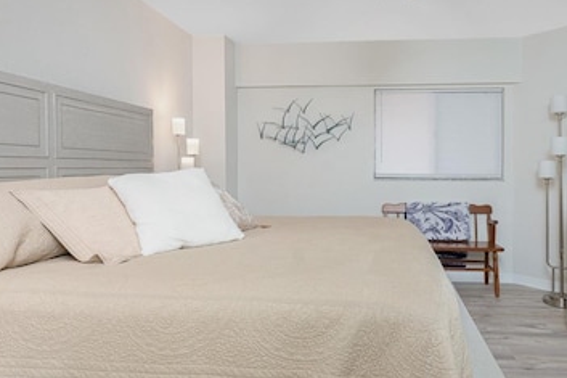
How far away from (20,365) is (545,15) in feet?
12.7

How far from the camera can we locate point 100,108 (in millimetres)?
2697

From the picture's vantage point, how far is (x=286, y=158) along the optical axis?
4.22m

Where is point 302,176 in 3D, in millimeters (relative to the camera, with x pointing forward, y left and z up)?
(4193, -234, 141)

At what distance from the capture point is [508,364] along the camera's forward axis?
2.10 metres

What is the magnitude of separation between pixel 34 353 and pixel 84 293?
0.17 metres

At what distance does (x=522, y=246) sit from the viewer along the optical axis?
3.55m

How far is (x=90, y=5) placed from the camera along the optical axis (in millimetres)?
2673

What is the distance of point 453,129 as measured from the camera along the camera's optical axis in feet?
12.4

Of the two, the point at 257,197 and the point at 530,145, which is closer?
the point at 530,145

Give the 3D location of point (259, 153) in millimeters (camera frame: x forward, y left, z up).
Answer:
(4288, 204, 375)

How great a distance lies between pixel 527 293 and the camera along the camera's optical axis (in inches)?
129

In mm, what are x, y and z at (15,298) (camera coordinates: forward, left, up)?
(1231, 689, -284)

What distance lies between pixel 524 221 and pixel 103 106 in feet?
11.6

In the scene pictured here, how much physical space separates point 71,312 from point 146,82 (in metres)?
2.41

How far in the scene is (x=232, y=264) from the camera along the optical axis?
1.43 metres

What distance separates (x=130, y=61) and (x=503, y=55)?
10.4 ft

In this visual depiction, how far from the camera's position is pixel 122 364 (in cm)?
112

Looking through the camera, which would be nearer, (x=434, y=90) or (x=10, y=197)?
(x=10, y=197)

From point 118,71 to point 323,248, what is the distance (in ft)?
6.74

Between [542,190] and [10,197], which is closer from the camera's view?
[10,197]

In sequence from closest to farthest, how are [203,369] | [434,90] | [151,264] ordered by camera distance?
[203,369], [151,264], [434,90]

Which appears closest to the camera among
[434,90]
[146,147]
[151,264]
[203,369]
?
[203,369]
